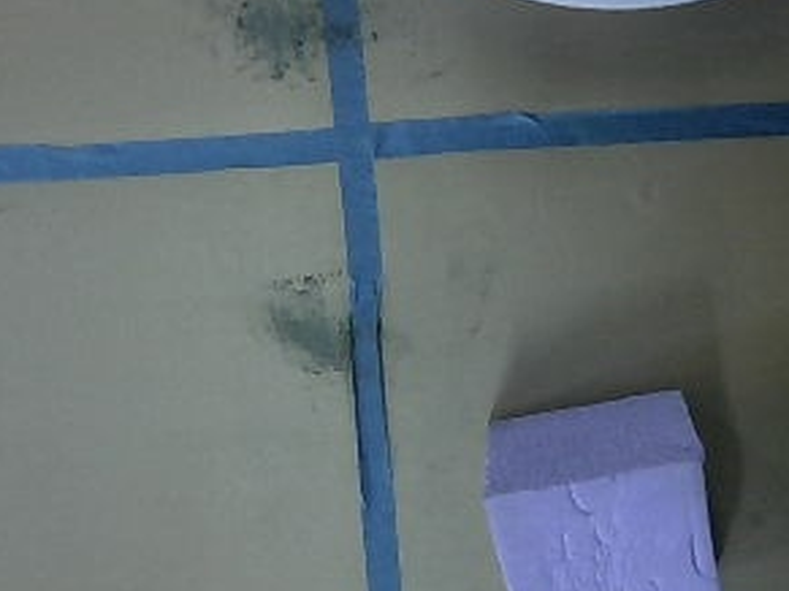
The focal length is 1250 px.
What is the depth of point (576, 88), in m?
0.36
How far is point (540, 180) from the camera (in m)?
0.36
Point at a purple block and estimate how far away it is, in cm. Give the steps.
Position in the image: (595, 489)
Edge pixels: (502, 569), (708, 534)
Span in the image = √((708 − 502)² + (569 − 534)²) = 209 px
Physical span ≈ 5.3 cm
Distance from the camera = focal length × physical span / span in the image = 1250 × 5.3 / 209 = 31.7 cm
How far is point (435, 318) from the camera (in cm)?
37.0
